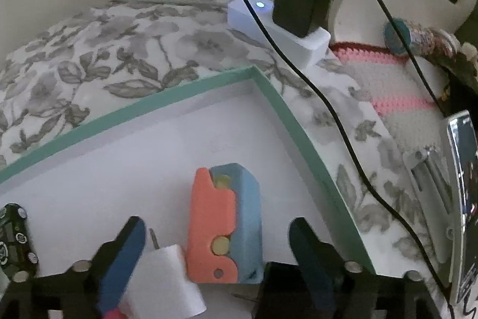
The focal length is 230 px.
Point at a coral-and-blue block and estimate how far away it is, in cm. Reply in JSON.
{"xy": [225, 223], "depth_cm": 11.7}
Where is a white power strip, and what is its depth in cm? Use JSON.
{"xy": [279, 33], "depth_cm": 19.8}
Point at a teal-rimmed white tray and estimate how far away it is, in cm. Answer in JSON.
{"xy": [151, 112], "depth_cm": 17.3}
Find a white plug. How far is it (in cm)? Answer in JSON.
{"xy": [169, 284], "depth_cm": 10.9}
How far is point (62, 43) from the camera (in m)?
0.27
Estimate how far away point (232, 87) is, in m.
0.18
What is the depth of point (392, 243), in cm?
13.2
